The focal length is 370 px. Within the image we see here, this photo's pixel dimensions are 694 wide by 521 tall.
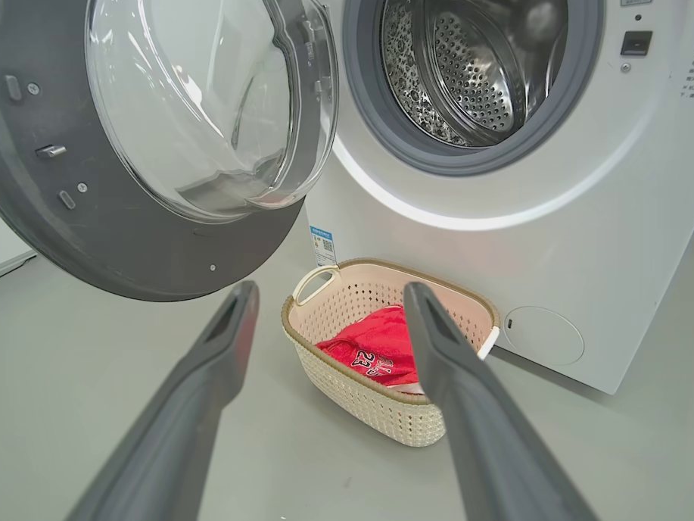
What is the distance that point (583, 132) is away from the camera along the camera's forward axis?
421mm

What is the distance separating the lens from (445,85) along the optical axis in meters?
0.57

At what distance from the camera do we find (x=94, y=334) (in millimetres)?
762

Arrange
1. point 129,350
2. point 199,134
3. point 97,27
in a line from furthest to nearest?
point 129,350, point 199,134, point 97,27

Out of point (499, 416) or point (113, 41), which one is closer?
point (499, 416)

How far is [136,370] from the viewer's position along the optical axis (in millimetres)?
661

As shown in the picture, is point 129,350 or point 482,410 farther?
point 129,350

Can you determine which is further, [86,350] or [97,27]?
[86,350]

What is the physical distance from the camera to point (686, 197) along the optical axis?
379 millimetres

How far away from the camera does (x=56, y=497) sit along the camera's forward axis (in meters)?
0.46

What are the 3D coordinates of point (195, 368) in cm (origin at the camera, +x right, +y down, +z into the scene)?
(-3.3, 2.3, 7.6)

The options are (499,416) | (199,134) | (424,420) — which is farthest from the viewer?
(424,420)

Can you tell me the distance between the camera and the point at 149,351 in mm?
702

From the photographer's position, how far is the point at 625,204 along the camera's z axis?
1.357ft

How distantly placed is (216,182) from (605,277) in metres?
0.46

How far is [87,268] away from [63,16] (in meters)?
0.18

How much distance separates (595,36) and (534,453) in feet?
1.48

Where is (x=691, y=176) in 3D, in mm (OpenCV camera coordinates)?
(322, -79, 369)

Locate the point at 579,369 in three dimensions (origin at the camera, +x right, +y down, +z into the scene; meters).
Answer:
(0.331, 0.156, 0.546)

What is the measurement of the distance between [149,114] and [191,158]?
52 mm

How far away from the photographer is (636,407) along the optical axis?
1.750ft

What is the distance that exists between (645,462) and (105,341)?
0.93 m

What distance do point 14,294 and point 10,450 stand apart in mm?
605
